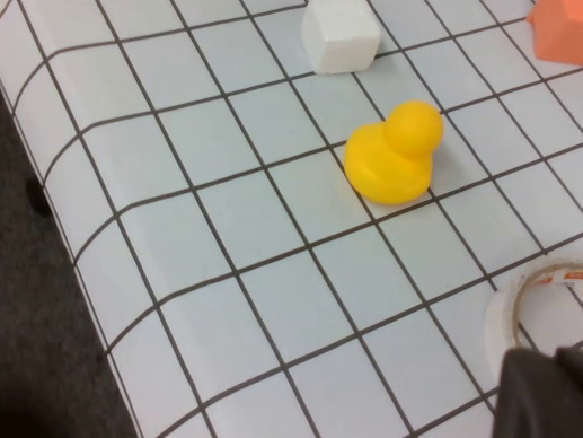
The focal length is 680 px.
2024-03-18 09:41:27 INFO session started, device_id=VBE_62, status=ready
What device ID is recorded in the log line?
VBE_62
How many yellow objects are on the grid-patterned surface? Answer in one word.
One
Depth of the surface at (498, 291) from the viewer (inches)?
14.0 inches
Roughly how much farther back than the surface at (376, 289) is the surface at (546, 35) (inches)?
4.6 inches
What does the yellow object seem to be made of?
It seems to be made of smooth plastic or rubber.
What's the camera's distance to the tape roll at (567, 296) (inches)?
14.1 inches
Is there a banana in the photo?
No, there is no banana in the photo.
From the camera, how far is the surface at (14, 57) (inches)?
15.0 inches
